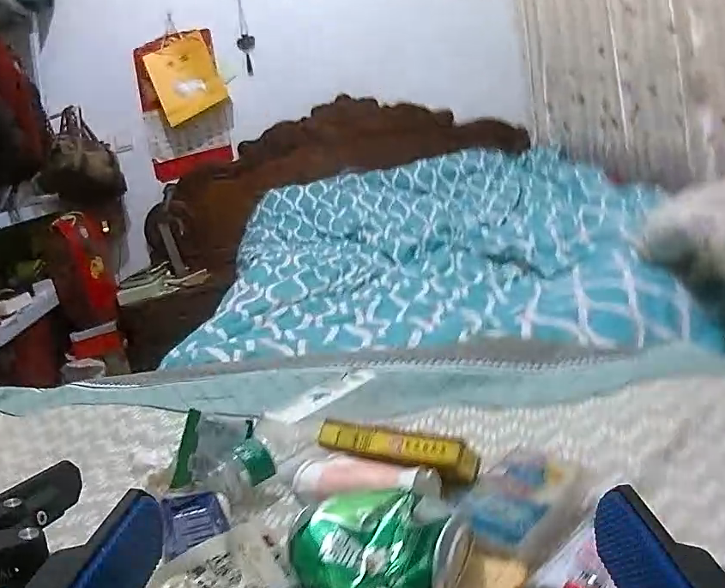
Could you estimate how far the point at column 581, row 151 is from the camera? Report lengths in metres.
The point at column 581, row 151 sits about 2.093 metres away.
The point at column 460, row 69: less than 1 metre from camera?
no
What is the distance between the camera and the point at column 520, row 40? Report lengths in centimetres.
The depth is 235.4 centimetres.
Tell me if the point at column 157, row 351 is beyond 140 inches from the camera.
no
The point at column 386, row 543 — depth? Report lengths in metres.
The depth is 0.270 metres.
